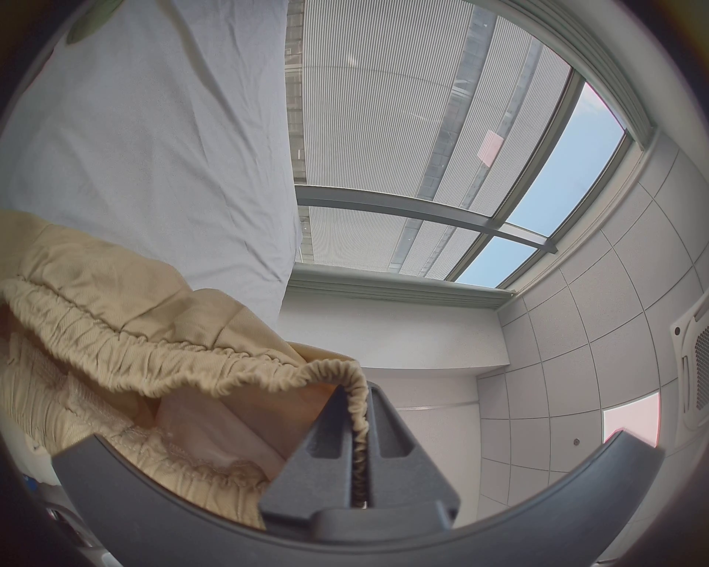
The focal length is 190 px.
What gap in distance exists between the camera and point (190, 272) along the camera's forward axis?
1.289 feet

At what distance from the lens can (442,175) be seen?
1172 mm

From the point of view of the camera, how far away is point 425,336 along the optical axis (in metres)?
2.071

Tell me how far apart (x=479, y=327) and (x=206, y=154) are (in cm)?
288.2

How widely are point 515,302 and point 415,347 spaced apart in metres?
1.520

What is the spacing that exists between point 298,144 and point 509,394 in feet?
11.135

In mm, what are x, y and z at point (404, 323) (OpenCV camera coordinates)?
(569, 448, 2119)

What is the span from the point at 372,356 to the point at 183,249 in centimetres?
185.4

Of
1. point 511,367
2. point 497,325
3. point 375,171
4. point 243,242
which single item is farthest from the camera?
point 497,325

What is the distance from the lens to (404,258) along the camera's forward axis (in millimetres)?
1819

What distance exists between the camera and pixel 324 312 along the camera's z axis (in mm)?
2060

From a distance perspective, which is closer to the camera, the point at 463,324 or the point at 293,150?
the point at 293,150

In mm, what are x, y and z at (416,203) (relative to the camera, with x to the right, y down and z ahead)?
(471, -611, 1349)

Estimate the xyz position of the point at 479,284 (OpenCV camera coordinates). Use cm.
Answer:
(164.4, 1.3, 223.2)

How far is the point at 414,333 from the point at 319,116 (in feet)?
6.995

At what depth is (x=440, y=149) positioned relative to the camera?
3.342ft

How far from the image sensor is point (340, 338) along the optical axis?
1952mm

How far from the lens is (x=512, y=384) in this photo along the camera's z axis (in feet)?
5.945

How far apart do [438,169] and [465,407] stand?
9.907 ft

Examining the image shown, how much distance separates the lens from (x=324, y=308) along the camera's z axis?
6.842 ft

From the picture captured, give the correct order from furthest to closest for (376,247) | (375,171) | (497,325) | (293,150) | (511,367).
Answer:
(497,325)
(511,367)
(376,247)
(375,171)
(293,150)

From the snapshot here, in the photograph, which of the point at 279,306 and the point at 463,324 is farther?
the point at 463,324

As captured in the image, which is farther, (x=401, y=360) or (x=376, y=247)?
(x=401, y=360)
